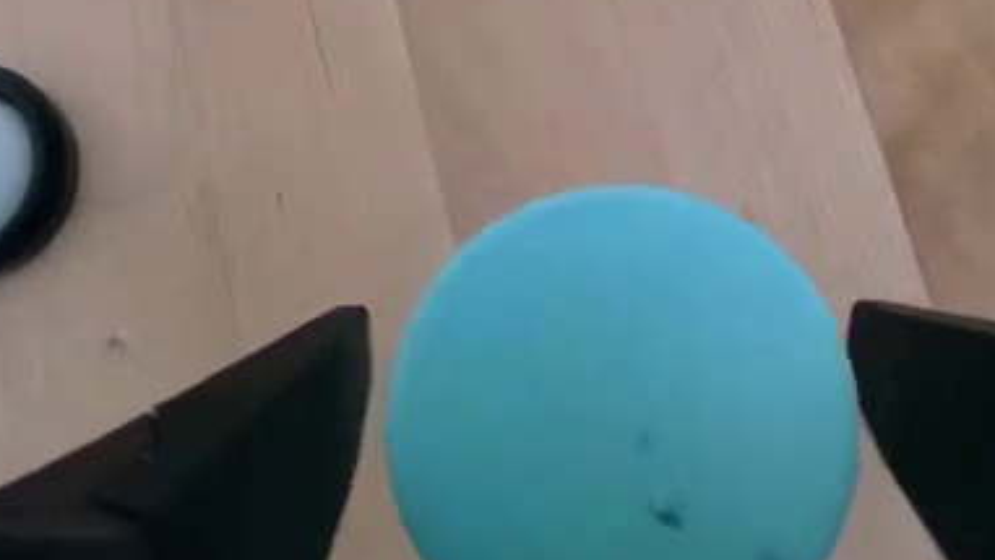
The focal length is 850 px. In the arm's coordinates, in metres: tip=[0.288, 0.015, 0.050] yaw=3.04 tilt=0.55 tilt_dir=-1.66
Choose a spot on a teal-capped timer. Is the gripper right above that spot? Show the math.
Teal-capped timer: at (623, 402)
Going straight down, the gripper lands at: (626, 347)
Offset right in the image ≈ -0.002 m
Offset up in the image ≈ -0.006 m
Image right, in the arm's axes = (cos(yaw), sin(yaw)) = (cos(3.04), sin(3.04)) = (-0.995, 0.101)
Image up, in the arm's axes = (-sin(yaw), cos(yaw)) = (-0.101, -0.995)
Move = offset right × image right + offset up × image up = -0.002 × (-0.995, 0.101) + (-0.006) × (-0.101, -0.995) = (0.003, 0.006) m
Goal = tip + move = (0.288, 0.015) + (0.003, 0.006) = (0.291, 0.021) m
Distance to move = √(0.003² + 0.006²) = 0.007 m
Lined up (within 0.02 m)? 0.007 < 0.02, so yes
